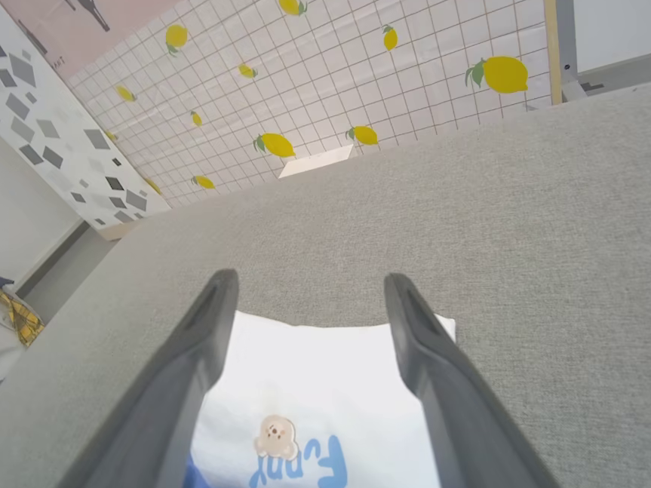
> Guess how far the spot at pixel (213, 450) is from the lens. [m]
about 0.214 m
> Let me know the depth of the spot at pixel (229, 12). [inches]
about 33.0 in
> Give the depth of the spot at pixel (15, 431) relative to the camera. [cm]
about 37.5 cm
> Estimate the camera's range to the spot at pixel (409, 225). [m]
about 0.323 m
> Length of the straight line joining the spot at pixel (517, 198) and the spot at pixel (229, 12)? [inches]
about 32.2 in
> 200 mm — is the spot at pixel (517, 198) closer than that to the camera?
no
